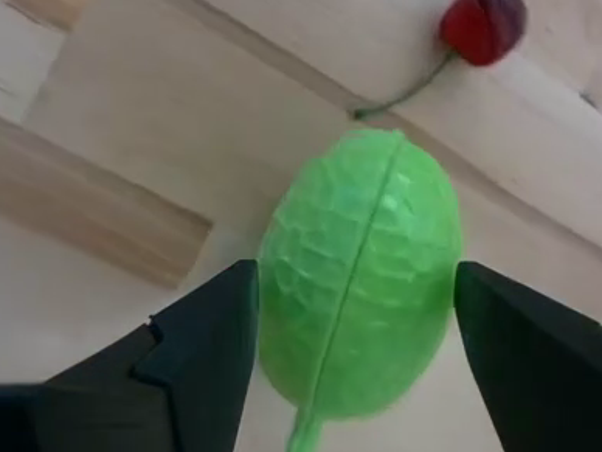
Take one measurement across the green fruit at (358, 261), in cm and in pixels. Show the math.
Actual size ~ 6.5 cm
Opposite edges: (356, 131), (361, 417)
Size in pixels = sqrt((361 - 356)**2 + (417 - 131)**2) = 286 px
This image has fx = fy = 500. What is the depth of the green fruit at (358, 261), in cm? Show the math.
Depth = focal length * actual size / size in pixels = 500 * 6.5 / 286 = 11.4 cm
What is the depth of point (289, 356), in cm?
10.9
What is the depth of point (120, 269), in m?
0.131
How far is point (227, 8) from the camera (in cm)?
12.9
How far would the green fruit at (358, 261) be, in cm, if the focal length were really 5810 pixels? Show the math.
Depth = focal length * actual size / size in pixels = 5810 * 6.5 / 286 = 132.0 cm
